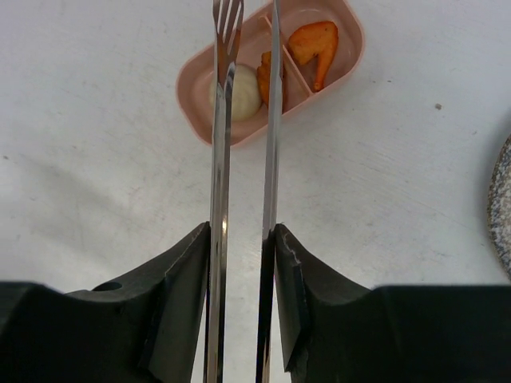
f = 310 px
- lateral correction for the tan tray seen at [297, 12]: right 0.047 metres
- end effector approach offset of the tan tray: 0.267 metres
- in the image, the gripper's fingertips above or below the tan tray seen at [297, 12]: below
